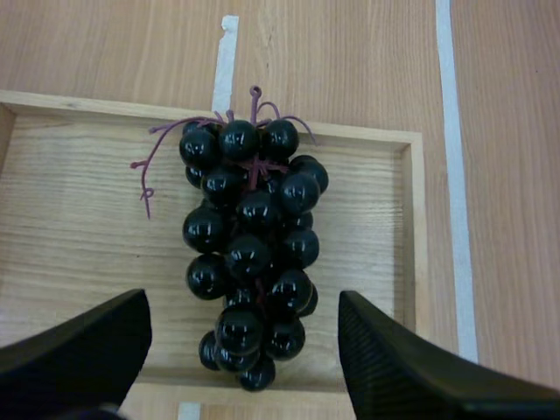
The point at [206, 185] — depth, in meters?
0.171
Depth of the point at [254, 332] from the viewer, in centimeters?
13.8
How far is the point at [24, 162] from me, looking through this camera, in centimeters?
20.3
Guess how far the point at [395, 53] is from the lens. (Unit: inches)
9.8
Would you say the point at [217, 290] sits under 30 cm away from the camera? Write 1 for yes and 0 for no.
1
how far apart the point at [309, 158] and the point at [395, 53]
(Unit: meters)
0.130
